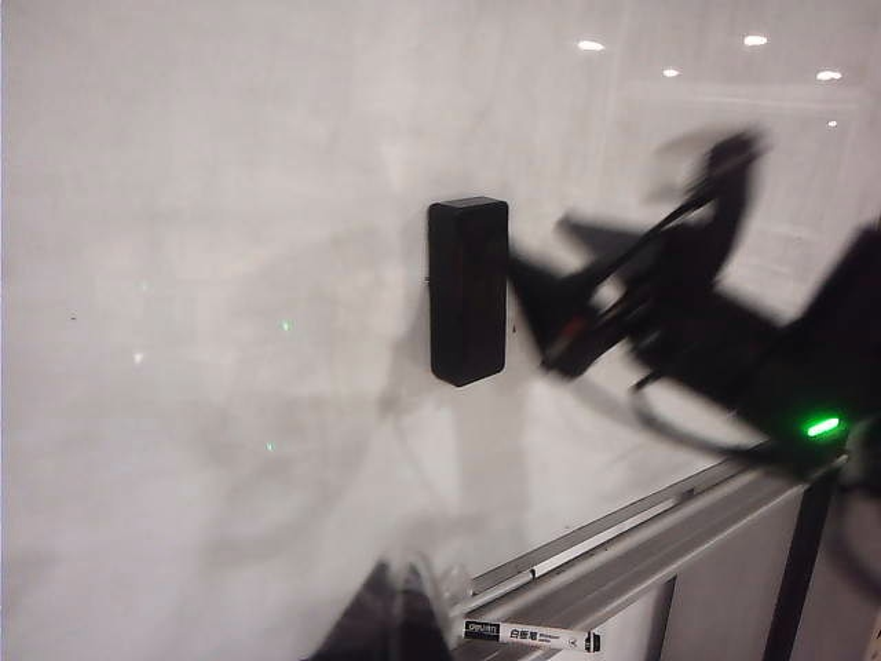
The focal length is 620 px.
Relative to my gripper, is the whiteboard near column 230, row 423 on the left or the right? Going by the photo, left.
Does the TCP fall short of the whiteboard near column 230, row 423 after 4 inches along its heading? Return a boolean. True
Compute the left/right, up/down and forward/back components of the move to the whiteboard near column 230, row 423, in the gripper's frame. Shift 4.8 inches left, 5.7 inches down and 8.9 inches forward.
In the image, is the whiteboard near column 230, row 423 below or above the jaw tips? The whiteboard near column 230, row 423 appears above the jaw tips in the image.
